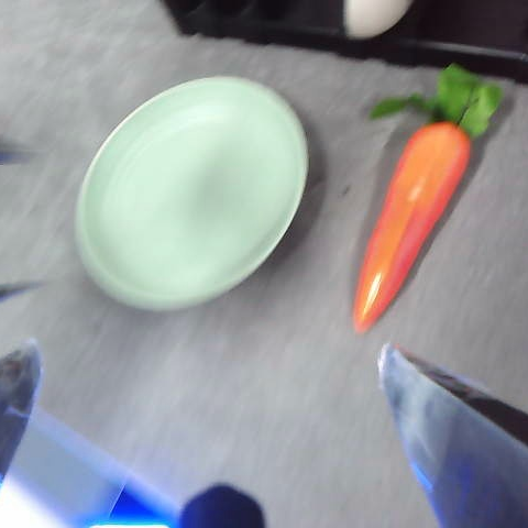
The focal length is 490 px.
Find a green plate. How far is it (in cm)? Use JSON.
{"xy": [195, 188], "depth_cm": 42.4}
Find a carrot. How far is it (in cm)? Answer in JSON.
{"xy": [409, 220], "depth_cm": 31.9}
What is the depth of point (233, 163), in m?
0.418
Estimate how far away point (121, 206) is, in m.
0.448
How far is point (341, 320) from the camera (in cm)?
34.2
